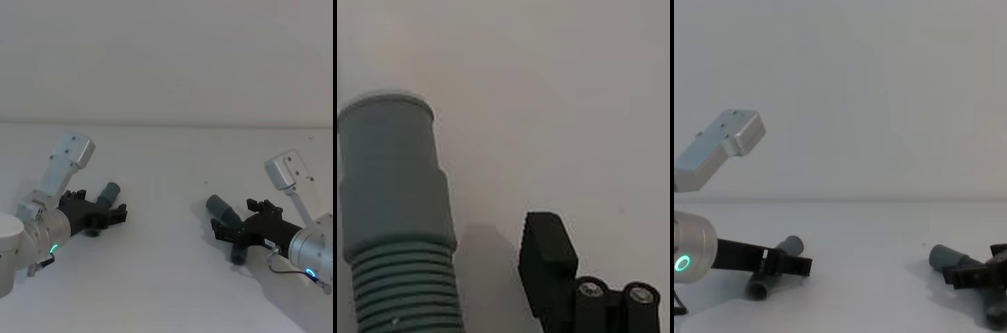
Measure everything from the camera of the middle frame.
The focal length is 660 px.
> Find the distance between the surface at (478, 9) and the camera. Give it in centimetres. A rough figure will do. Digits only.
21
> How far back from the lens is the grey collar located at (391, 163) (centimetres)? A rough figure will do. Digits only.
15
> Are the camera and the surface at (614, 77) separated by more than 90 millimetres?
yes
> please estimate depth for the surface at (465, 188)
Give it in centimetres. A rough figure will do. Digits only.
18
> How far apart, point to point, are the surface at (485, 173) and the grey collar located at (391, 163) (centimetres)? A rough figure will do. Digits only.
4
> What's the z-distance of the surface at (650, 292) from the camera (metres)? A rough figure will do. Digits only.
0.16
